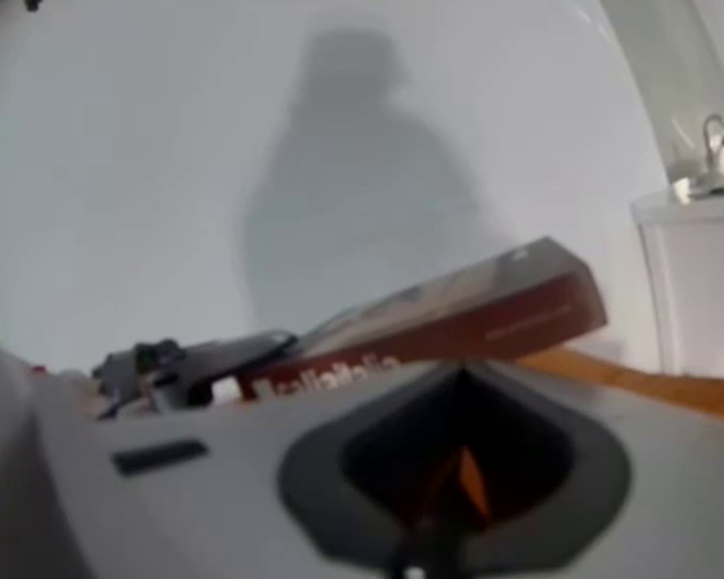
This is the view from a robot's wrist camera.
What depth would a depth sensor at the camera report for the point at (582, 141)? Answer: about 612mm
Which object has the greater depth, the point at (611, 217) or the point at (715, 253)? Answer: the point at (611, 217)
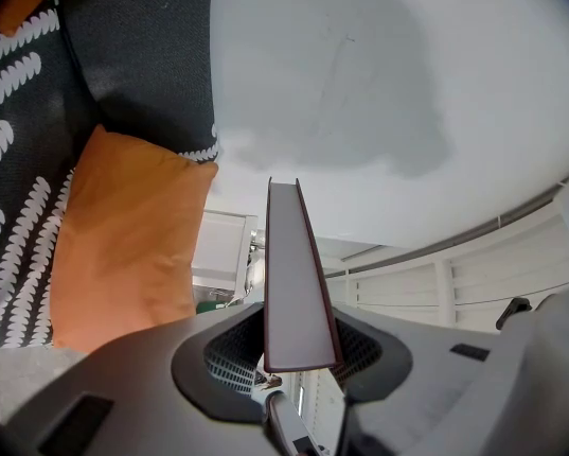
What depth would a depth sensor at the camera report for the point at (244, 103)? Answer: about 384mm
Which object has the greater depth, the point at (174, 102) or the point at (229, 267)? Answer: the point at (229, 267)
